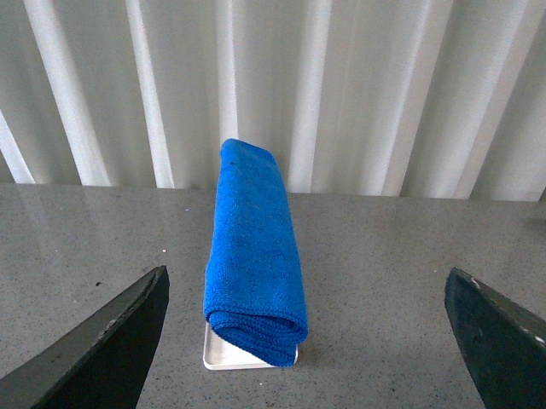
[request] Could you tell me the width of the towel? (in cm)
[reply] 9.4
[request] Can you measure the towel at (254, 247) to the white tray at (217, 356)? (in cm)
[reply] 14.2
